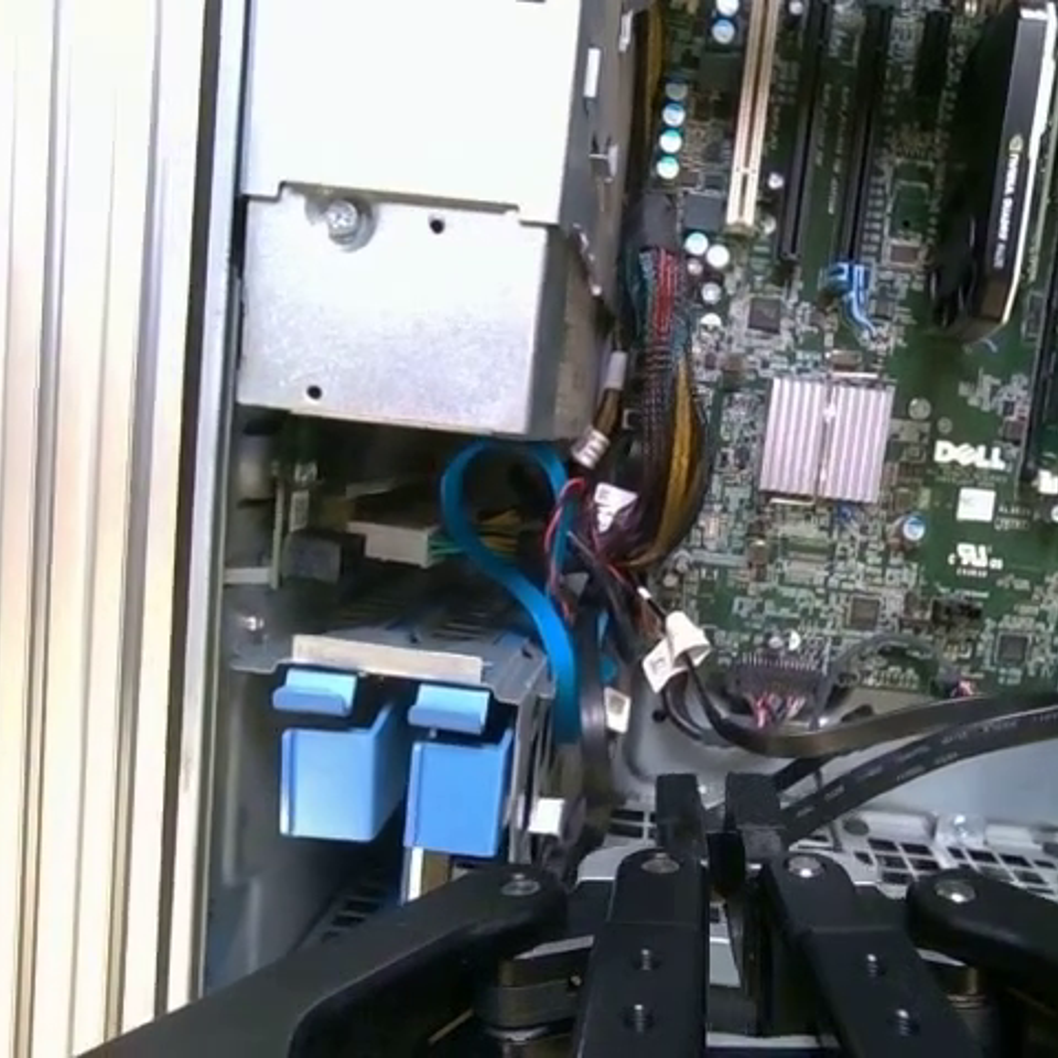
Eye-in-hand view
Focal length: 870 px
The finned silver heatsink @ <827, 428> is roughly 43 mm across.
